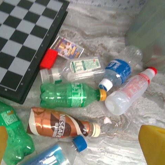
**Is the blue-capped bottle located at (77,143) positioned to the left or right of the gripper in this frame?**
right

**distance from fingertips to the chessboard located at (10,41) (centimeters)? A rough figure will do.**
33

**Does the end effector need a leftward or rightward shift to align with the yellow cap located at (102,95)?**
right

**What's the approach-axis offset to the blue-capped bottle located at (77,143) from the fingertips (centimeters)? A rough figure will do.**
13

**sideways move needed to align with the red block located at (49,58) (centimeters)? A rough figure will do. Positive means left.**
6

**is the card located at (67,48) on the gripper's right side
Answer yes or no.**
no

